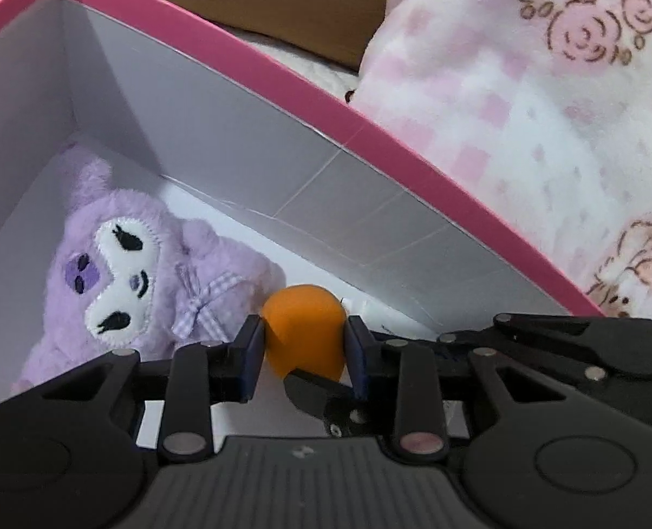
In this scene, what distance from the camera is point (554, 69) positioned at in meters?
0.146

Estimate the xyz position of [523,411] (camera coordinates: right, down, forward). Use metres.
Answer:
(0.037, 0.028, 0.066)

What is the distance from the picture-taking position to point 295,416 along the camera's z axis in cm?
19.2

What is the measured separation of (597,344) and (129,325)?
181 millimetres

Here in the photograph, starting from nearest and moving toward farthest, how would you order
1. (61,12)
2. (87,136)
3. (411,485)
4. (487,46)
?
(411,485) → (61,12) → (487,46) → (87,136)

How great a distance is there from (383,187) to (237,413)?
4.79 inches

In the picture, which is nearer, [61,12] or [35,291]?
[61,12]

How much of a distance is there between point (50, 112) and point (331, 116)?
125 mm

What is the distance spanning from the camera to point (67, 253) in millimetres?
131

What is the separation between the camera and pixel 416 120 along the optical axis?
0.536 ft

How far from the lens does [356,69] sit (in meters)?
0.243

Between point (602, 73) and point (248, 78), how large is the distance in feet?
0.524

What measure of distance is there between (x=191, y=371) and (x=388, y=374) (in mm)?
50

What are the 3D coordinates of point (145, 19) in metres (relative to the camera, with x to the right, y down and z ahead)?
(-0.056, -0.077, 0.101)

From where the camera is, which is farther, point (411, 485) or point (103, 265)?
point (103, 265)

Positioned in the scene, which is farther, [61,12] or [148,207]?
[148,207]

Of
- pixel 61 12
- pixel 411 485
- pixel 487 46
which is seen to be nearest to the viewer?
pixel 411 485

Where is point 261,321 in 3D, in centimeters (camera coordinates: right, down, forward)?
(-2.4, 2.2, 15.0)

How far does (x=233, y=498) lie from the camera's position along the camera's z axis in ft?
0.168

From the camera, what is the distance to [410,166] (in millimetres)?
127

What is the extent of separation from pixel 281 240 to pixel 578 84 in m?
0.166

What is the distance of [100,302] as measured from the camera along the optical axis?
131 mm

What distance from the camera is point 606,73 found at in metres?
0.139
